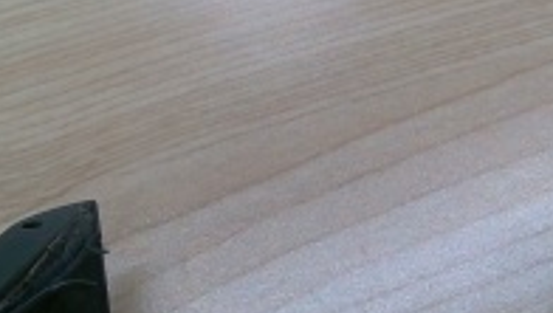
please estimate depth for the point at (190,221)
I need it in cm.
10.9

How far from the point at (9,198) is the point at (52,97) (cm)?
2.3

What's the depth of the point at (263,204) in this frame (cm)?
11.0

Camera-to-point at (269,74) range (cm)?
12.6

